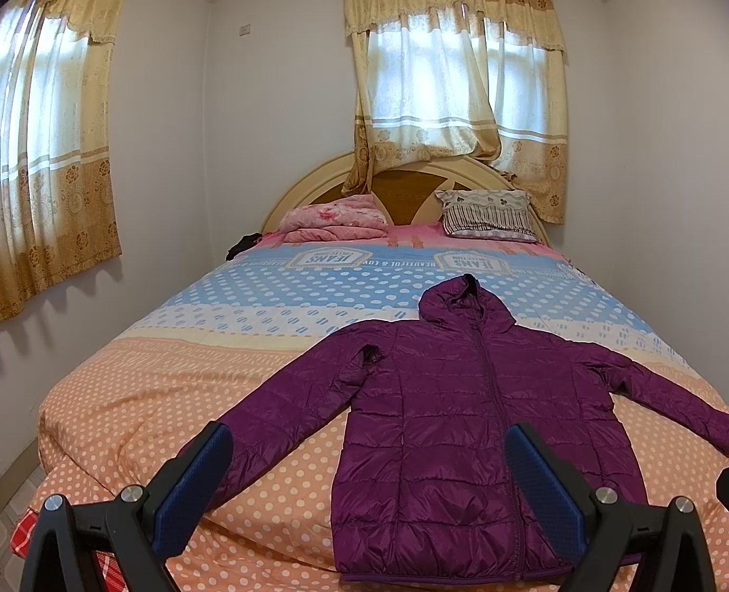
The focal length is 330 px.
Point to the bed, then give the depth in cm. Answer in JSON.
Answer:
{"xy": [115, 389], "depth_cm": 50.7}

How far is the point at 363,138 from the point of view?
6.168 feet

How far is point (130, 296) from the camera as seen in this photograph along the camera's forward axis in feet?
5.174

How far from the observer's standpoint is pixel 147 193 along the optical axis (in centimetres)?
163.1

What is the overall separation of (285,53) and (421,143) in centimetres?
119.5

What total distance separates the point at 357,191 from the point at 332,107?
61.9 cm

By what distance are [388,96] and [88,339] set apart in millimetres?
2221

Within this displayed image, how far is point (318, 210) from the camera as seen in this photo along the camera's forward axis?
5.549 ft

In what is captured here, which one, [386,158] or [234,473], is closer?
[234,473]

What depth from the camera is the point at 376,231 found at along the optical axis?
1.697 m

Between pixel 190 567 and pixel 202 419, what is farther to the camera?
pixel 202 419

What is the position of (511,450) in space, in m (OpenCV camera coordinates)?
(0.053, 0.054, 0.099)

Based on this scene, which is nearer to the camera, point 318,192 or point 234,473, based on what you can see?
point 234,473

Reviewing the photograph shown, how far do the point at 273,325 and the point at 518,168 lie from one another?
188.6 centimetres

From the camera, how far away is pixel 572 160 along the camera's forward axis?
1737 mm

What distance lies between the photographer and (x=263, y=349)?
676mm

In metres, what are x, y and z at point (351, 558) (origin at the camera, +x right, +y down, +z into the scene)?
(-0.014, 0.268, 0.258)

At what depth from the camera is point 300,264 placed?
1.287 meters
